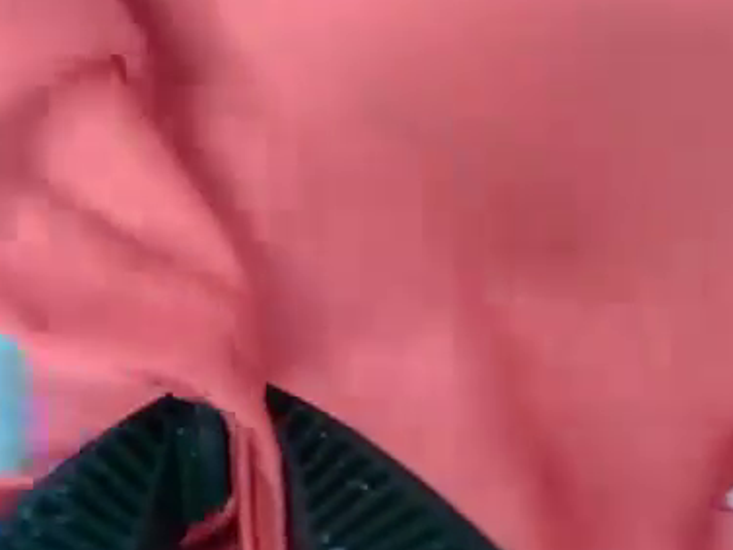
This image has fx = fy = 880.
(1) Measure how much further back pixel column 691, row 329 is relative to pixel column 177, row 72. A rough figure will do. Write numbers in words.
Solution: One inch.
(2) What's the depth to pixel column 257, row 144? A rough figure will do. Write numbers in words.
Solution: Five inches.
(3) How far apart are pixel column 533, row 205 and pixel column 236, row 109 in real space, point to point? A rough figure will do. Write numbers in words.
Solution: Two inches.
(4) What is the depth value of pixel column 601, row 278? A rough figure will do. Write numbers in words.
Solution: Six inches.
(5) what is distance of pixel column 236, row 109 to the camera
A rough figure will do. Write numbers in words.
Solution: Five inches.
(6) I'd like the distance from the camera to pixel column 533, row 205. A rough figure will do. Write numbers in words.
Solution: Five inches.
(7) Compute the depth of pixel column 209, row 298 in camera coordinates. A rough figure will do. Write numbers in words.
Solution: Five inches.
